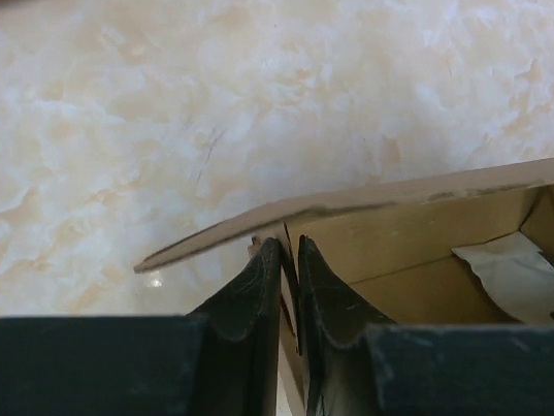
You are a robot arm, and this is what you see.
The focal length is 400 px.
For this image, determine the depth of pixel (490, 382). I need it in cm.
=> 3.1 centimetres
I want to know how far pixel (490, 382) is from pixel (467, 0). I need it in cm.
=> 33.5 centimetres
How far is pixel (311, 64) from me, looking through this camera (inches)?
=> 10.0 inches
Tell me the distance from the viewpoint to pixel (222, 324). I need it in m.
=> 0.074 metres
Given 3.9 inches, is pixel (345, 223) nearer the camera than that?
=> no
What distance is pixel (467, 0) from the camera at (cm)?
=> 29.1 centimetres
